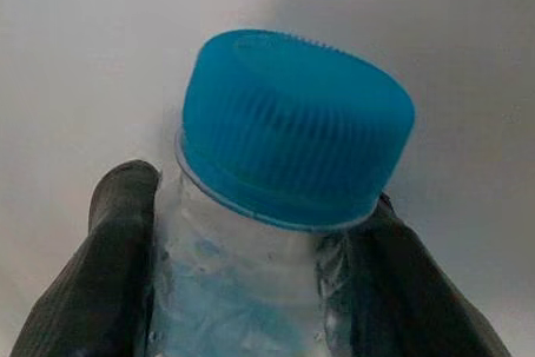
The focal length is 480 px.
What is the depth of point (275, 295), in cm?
7.1
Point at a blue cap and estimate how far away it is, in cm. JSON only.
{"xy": [296, 132], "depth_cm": 6.3}
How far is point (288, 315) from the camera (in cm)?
7.2
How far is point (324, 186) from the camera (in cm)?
6.7
